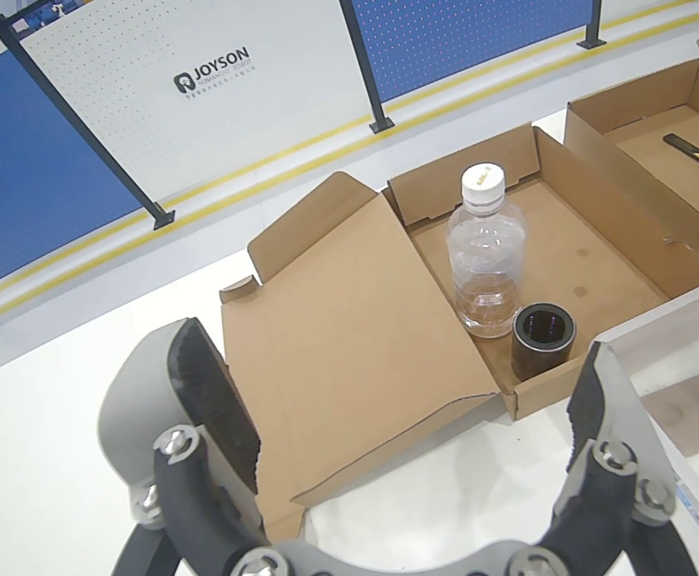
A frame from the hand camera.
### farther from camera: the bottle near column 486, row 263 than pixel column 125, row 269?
no

